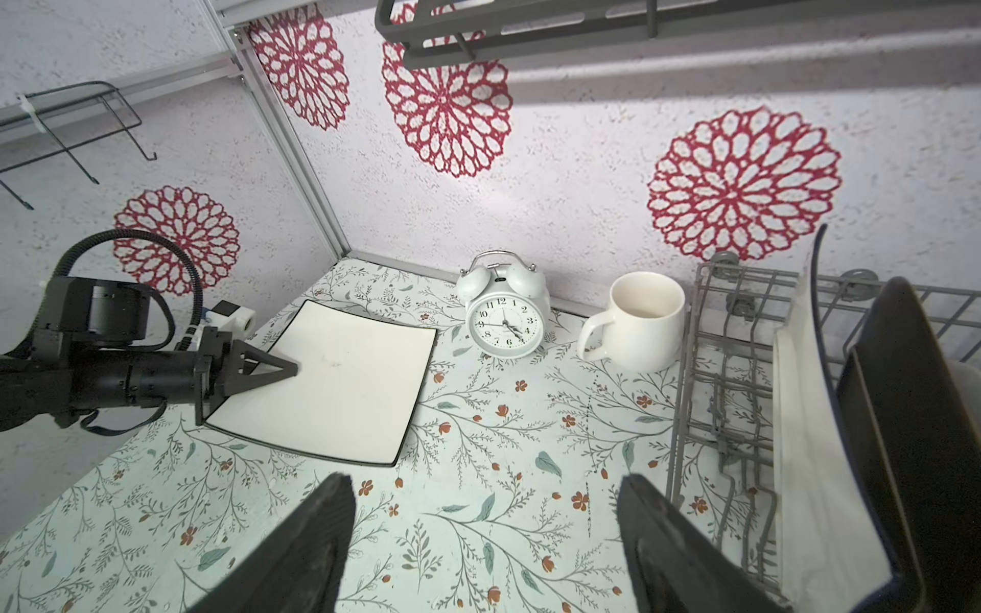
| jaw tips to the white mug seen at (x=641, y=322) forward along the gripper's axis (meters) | 0.265 |
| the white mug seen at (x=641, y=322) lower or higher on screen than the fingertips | higher |
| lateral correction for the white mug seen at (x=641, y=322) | right |
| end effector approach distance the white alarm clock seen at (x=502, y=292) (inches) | 12.2 |
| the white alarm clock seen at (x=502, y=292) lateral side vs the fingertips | right |
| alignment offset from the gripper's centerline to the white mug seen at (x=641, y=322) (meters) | right: 0.167 and down: 0.100 |
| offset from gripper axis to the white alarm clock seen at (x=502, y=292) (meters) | right: 0.016 and down: 0.087 |
